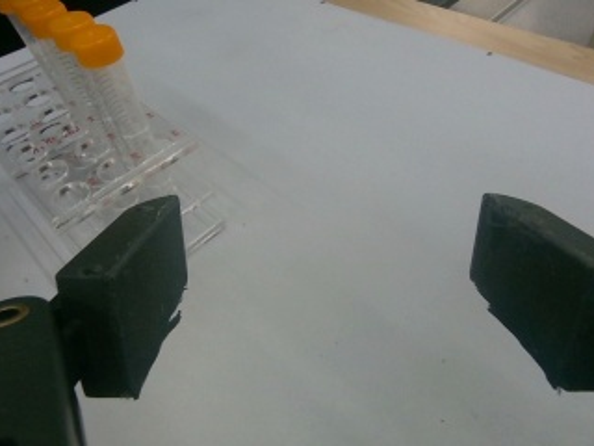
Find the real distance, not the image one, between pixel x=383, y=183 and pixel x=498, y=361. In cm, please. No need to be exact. 13 cm.
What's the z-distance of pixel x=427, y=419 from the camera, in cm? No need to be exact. 18 cm.
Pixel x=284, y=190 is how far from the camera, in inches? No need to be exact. 11 in.
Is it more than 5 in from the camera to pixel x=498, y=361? Yes.
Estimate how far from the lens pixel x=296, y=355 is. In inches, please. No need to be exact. 8 in.
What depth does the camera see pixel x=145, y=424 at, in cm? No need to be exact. 19 cm.
